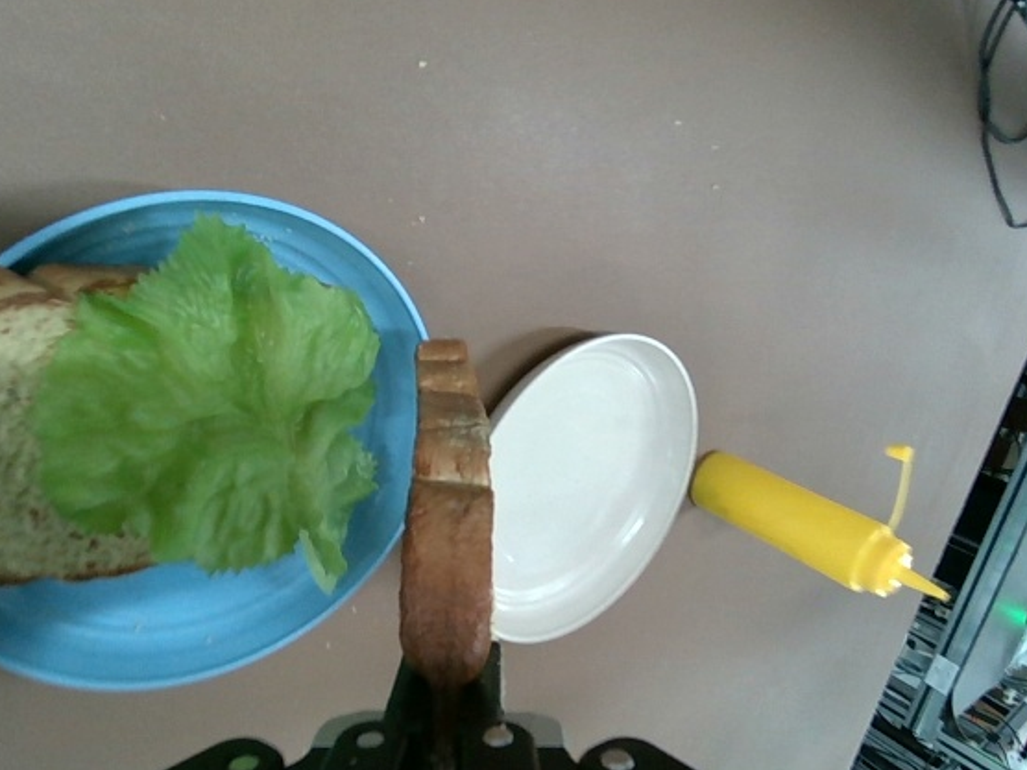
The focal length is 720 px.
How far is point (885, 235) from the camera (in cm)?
65.5
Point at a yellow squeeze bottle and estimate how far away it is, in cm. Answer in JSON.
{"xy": [804, 525], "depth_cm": 50.2}
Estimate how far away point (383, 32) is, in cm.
29.3
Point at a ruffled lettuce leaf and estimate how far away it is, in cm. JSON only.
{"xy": [204, 414], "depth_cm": 24.0}
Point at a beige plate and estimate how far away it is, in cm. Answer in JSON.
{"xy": [592, 481], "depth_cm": 48.2}
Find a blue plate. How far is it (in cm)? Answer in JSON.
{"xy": [141, 630], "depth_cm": 30.0}
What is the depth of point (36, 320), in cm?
21.6
